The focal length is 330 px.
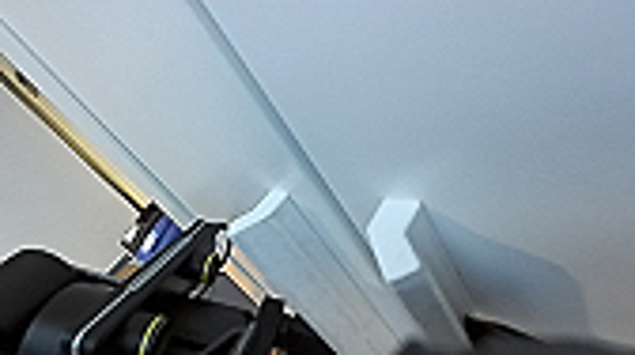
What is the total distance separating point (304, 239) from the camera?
15.7 centimetres

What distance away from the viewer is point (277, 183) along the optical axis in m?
0.15

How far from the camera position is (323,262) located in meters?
0.16
